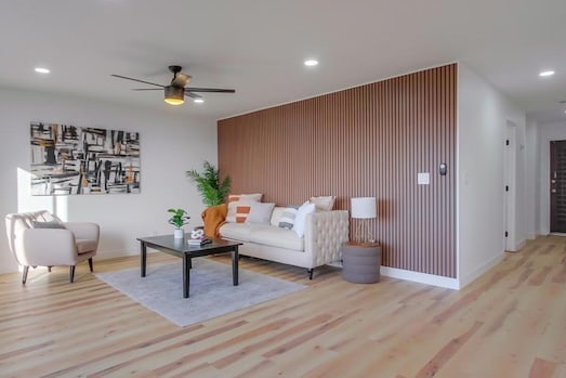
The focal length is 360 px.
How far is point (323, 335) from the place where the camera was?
2809 mm

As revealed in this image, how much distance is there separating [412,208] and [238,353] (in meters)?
2.90

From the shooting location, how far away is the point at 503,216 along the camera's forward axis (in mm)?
5987

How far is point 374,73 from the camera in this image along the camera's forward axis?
173 inches

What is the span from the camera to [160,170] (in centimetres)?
628

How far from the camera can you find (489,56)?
3.93 meters

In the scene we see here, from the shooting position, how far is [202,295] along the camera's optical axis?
3.71 m

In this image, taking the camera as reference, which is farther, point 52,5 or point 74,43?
point 74,43

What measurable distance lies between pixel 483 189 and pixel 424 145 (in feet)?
3.80

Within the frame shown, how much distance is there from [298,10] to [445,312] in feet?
9.57

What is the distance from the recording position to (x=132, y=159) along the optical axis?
19.2 feet

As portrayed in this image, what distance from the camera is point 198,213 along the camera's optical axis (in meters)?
6.96

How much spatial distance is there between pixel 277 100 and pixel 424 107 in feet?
7.56

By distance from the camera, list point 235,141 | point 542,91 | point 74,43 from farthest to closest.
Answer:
point 235,141 > point 542,91 > point 74,43

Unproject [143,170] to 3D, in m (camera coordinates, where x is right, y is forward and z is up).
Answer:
(-2.43, 6.02, 0.32)

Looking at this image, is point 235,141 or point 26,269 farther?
point 235,141

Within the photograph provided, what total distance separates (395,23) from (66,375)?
3513mm

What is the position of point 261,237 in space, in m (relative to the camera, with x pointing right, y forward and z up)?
(-0.31, 4.99, -0.68)

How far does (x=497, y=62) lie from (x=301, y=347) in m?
3.72

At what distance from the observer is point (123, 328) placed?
2845 mm

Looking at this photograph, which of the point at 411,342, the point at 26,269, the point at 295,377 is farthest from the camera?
the point at 26,269

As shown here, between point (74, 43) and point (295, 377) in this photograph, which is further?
point (74, 43)

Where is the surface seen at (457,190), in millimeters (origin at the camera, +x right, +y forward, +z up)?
(1928, 4100, -10)
